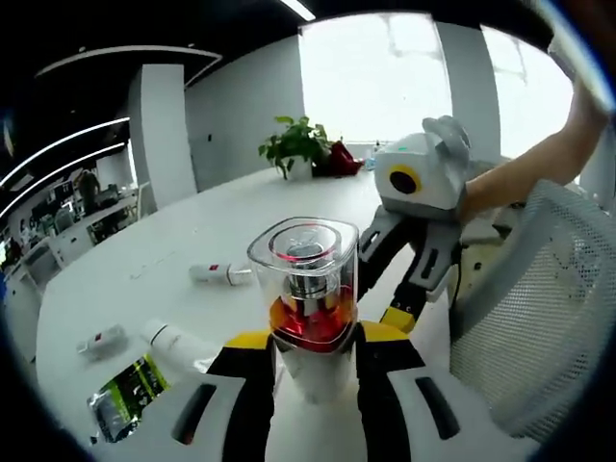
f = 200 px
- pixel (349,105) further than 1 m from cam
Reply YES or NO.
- YES
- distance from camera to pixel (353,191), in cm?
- 75.1 cm
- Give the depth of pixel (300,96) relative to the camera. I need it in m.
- 2.145 m
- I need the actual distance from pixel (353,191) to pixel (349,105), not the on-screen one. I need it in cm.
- 183.7 cm
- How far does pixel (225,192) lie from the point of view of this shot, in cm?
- 96.9 cm
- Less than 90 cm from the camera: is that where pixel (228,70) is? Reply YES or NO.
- NO
